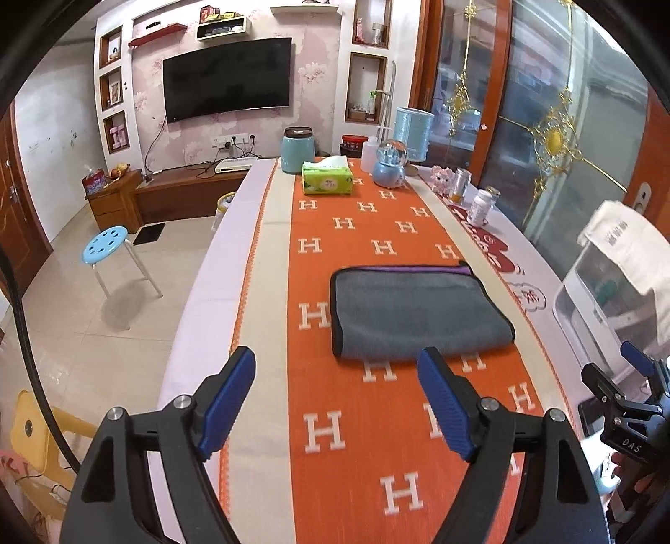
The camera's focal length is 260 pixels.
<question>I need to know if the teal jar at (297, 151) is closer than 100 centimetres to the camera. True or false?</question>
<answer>True</answer>
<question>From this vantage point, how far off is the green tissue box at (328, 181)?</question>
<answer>64.9 centimetres</answer>
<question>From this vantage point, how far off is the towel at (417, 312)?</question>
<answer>38.6 centimetres</answer>
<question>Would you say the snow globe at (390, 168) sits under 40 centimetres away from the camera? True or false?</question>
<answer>False</answer>
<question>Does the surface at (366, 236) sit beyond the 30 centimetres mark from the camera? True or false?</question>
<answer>True</answer>
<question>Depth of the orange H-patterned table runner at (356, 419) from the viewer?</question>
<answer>27.4 centimetres</answer>
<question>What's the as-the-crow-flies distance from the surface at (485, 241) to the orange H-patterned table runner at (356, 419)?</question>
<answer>55.9 centimetres</answer>
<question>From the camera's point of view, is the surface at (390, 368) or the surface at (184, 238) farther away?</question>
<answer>The surface at (184, 238)</answer>
